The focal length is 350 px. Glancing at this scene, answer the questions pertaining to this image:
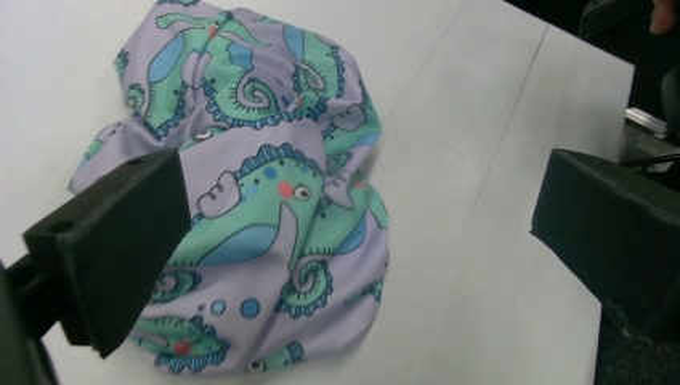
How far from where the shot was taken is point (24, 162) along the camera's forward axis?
202 millimetres

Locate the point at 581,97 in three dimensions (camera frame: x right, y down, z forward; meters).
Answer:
(0.248, -0.097, 0.351)

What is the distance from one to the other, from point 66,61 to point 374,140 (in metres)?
0.224

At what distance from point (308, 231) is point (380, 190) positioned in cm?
9.3

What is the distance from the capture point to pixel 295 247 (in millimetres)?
152

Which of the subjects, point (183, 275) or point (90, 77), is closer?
point (183, 275)

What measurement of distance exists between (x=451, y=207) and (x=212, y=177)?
0.169 metres

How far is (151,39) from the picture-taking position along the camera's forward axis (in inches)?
8.50

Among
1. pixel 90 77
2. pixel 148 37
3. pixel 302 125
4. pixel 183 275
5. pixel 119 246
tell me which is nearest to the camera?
pixel 119 246

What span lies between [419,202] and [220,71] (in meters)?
0.155

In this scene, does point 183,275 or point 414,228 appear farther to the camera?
point 414,228

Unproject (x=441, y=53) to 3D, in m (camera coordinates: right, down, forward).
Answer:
(0.101, -0.134, 0.337)

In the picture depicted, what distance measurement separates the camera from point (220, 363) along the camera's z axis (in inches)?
5.71

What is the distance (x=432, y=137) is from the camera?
0.282m

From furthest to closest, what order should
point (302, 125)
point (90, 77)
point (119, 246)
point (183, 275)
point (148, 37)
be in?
point (90, 77), point (148, 37), point (302, 125), point (183, 275), point (119, 246)

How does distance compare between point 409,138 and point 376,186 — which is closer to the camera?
point 376,186

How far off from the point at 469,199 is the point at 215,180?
184 mm

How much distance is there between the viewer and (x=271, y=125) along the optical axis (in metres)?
0.169

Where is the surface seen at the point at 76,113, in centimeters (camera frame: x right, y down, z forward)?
(-17.1, -5.1, 22.5)

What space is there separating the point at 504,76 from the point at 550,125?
6.6cm

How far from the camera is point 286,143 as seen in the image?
170 mm

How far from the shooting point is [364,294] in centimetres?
18.5

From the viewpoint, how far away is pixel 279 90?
204 mm
